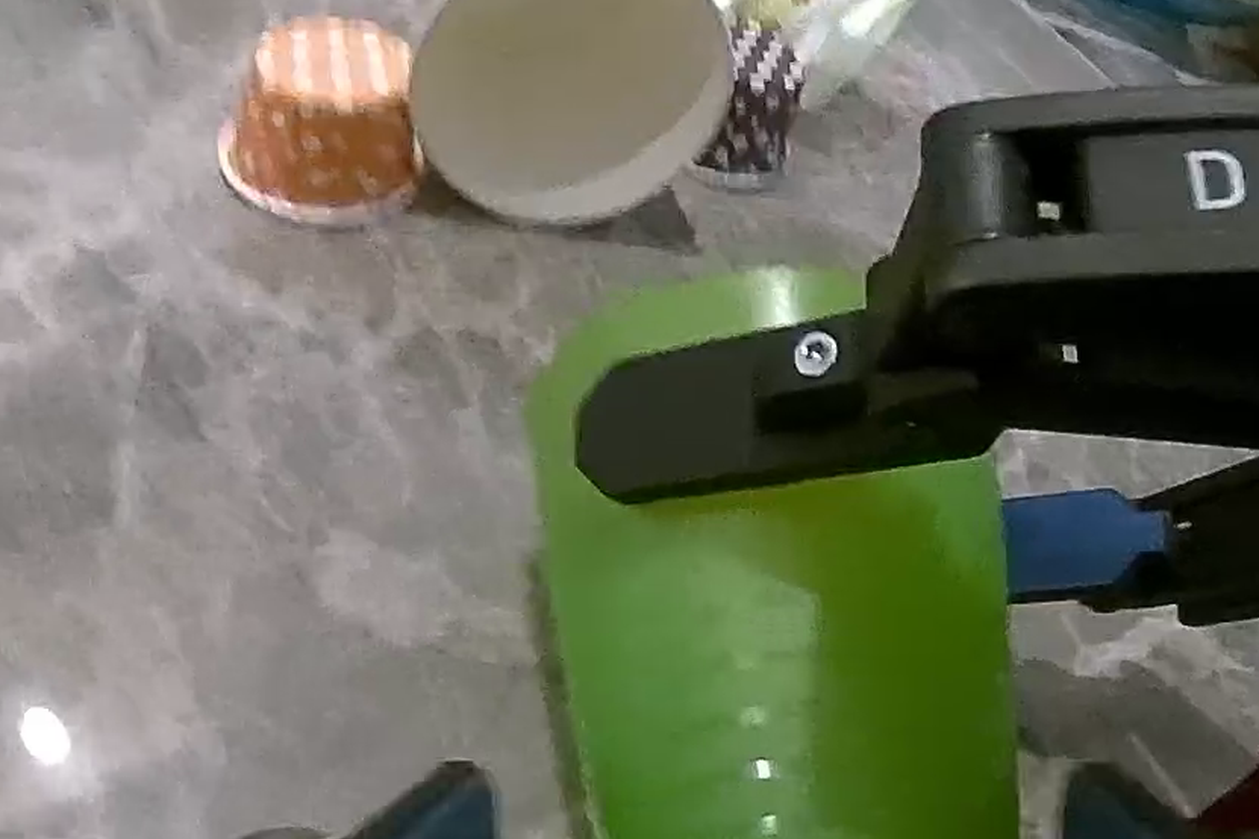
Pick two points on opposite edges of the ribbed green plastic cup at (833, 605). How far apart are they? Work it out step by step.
Real size ≈ 5.9 cm
Edges: (555, 636), (1005, 586)
Apparent size = √((1005 - 555)² + (636 - 586)²) = 453 px
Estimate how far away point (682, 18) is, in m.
0.224
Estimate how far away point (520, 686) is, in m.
0.181
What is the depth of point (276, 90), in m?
0.207
